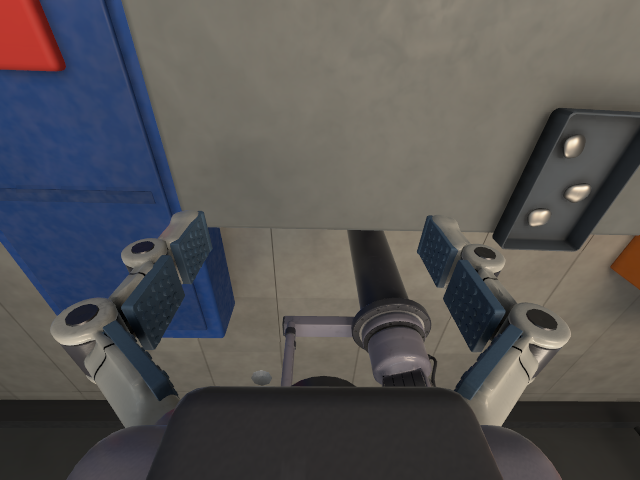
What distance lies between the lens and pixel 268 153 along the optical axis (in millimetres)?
417

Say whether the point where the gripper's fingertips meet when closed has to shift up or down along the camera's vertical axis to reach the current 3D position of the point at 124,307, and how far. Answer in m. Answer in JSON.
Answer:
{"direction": "down", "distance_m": 0.025}

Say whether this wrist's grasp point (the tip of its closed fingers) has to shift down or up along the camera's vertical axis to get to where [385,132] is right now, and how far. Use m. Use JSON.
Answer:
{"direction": "up", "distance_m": 0.151}

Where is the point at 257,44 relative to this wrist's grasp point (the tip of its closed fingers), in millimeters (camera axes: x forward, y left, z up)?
(201, 75, 235)

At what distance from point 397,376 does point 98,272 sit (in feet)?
4.397

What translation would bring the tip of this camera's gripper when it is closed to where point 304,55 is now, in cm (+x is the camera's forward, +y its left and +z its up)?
(20.8, 1.7, 22.6)

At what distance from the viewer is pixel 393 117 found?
0.390 meters

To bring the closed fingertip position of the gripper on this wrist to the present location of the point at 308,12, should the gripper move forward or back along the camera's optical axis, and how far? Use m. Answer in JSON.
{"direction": "forward", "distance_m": 0.184}

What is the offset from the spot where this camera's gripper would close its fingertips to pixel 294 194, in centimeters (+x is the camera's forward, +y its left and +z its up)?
(31.6, 4.0, 7.0)

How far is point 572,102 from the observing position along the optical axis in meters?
0.382

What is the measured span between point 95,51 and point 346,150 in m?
0.846

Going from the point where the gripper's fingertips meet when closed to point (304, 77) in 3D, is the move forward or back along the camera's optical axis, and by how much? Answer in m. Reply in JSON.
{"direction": "forward", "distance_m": 0.221}

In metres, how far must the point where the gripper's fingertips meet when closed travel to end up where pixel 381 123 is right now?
0.314

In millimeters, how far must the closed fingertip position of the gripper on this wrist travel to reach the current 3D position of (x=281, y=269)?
1561

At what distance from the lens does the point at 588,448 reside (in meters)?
2.547

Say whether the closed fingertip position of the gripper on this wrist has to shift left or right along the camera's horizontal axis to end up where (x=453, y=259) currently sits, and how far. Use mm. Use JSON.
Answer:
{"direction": "right", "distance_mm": 57}

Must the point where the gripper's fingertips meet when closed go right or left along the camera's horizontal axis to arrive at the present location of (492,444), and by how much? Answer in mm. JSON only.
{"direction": "right", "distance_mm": 29}

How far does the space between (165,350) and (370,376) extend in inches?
65.24

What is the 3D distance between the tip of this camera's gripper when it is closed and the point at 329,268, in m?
1.544

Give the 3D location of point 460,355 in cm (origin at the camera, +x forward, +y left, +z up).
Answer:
(220.1, -111.3, -91.5)
